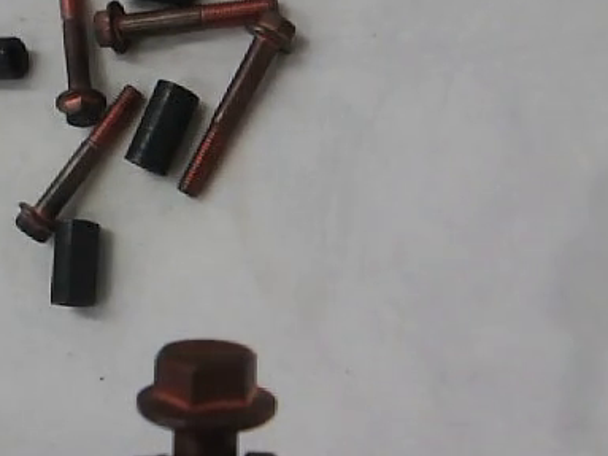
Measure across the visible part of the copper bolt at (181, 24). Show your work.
Actual size: about 6.4 cm
Edges: (94, 28), (252, 21)
Size in the image = sqrt((252 - 94)^2 + (28 - 21)^2) = 158 px
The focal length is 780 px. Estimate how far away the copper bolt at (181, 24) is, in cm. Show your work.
Depth = focal length * actual size / size in the image = 780 * 6.4 / 158 = 31.6 cm
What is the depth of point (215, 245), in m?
0.301
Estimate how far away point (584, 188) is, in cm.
25.3
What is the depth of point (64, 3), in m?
0.332
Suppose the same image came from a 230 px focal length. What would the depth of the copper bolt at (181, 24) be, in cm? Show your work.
Depth = focal length * actual size / size in the image = 230 * 6.4 / 158 = 9.3 cm
